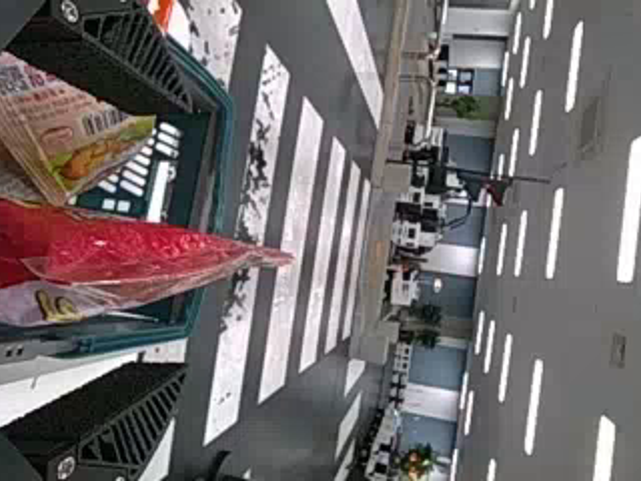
the spot at column 237, row 323 camera range	2.63 m
more remote of the spot at column 455, row 299 and the spot at column 379, row 269	the spot at column 455, row 299
the spot at column 593, row 223 vs the spot at column 257, row 109 nearer	the spot at column 257, row 109
camera-to-spot at column 533, row 187 distance	7.61 m
